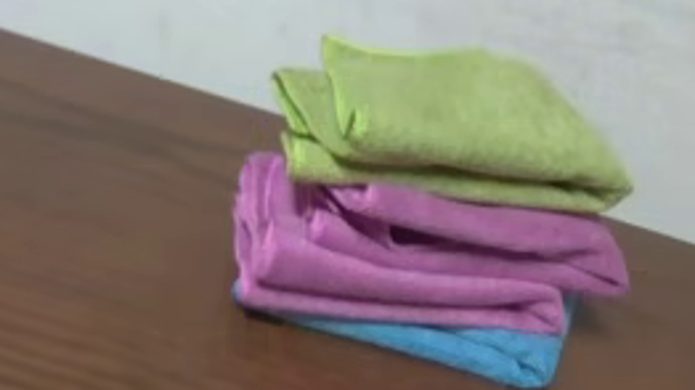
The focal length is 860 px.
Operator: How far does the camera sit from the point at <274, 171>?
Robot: 0.419 meters.
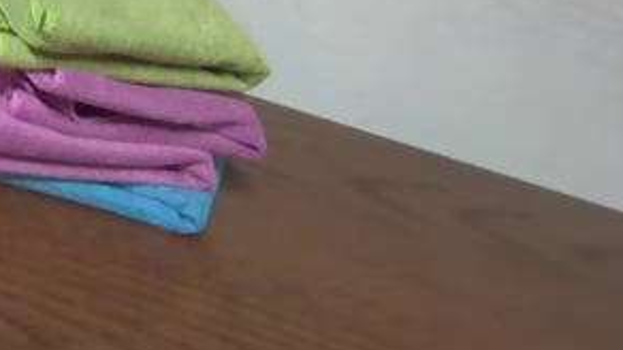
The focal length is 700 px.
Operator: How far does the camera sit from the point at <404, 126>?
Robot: 0.687 meters.
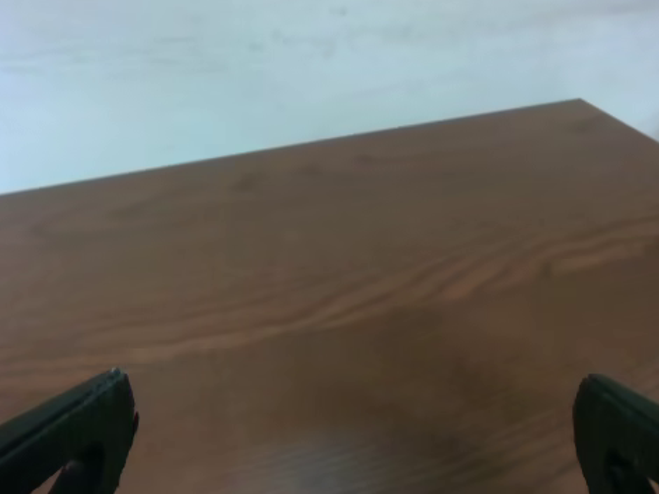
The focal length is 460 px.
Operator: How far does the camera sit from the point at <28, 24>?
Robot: 0.535 meters.
